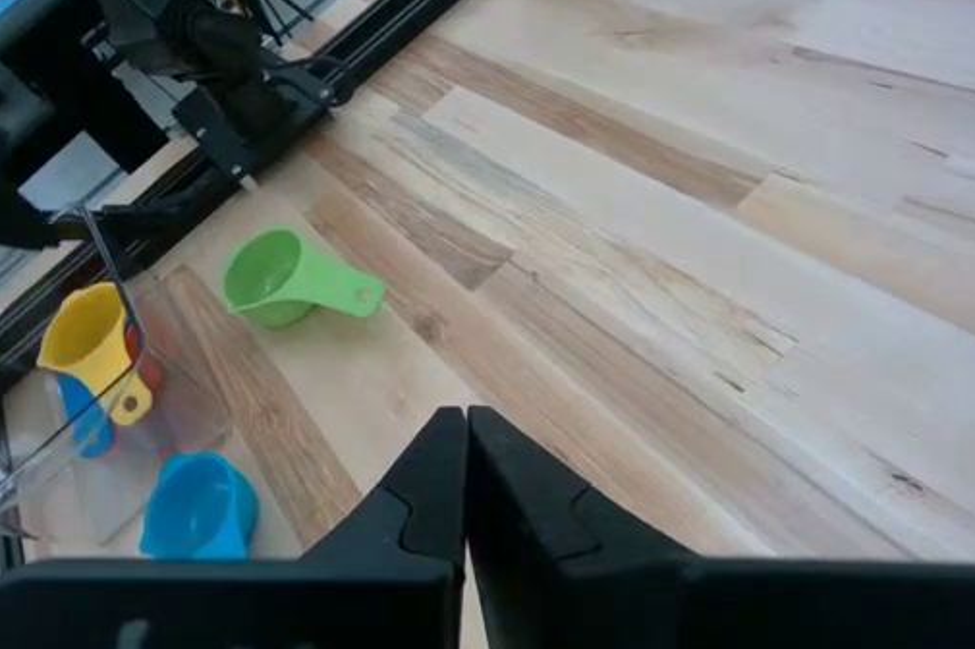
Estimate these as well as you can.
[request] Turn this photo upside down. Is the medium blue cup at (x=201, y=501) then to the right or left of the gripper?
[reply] right
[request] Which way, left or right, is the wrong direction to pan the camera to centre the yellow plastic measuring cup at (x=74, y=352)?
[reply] right
